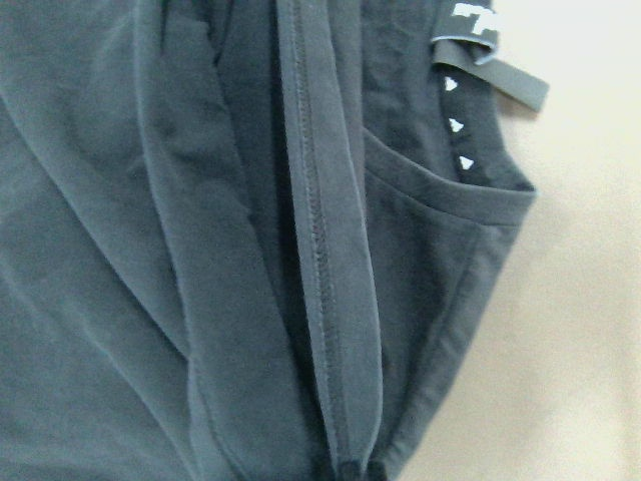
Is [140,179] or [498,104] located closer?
[498,104]

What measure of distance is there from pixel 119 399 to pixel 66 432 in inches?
1.42

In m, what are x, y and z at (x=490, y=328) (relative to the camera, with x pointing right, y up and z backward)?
(0.078, -0.041, -0.213)

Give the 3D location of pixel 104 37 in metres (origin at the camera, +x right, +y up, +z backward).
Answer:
(-0.121, 0.112, -0.257)

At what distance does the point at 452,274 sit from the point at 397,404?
0.06 m

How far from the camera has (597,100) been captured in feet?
0.69

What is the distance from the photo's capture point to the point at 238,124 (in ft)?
0.77

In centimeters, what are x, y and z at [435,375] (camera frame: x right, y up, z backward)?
(5.1, -6.1, -20.8)

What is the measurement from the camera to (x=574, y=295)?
8.18 inches

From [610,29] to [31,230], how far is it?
1.012 ft

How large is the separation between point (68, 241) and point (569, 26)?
272 mm

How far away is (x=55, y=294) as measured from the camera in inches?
9.58

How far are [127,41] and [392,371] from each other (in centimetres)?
22.0

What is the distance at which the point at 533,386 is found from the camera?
0.21m

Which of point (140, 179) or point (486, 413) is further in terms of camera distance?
point (140, 179)

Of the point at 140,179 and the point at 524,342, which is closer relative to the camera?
the point at 524,342

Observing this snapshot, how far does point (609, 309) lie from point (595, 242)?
0.03 m

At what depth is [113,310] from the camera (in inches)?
9.31

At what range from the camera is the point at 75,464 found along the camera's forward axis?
0.24 metres

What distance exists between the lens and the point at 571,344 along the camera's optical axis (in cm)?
20.6

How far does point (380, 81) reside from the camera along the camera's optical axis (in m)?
0.23
